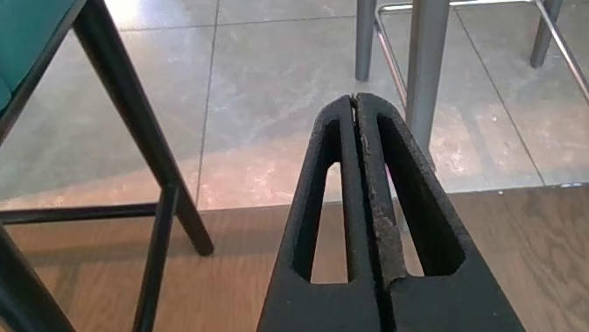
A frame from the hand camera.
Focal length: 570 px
The 3D distance between the point at (57, 227) and the point at (578, 53) comes to 1163 millimeters.
The 3D distance between the point at (146, 180) and the point at (269, 135) comes to 251 millimeters.
The 3D distance between the point at (486, 146) and the point at (238, 0) comes to 798 millimeters.
In the comparison between the point at (486, 146) and the point at (238, 0), the closer to the camera is the point at (486, 146).
Measured from the camera, the point at (146, 180) is 1058 millimeters away.
From the camera's viewpoint, the farther of the point at (578, 53) and the point at (261, 191) is the point at (578, 53).
From the viewpoint of this photo, the point at (57, 227) is 989 millimeters away.
